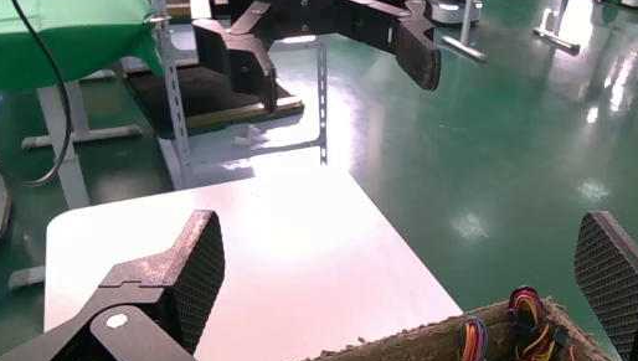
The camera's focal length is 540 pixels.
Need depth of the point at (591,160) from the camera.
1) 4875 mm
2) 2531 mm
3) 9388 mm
2
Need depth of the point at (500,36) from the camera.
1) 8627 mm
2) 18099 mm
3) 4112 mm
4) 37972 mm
3
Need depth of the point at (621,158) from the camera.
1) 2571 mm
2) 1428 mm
1
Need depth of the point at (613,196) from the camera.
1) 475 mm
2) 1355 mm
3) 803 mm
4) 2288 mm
4
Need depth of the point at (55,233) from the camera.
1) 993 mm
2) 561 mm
1
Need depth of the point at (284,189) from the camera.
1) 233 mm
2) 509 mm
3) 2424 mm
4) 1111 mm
4
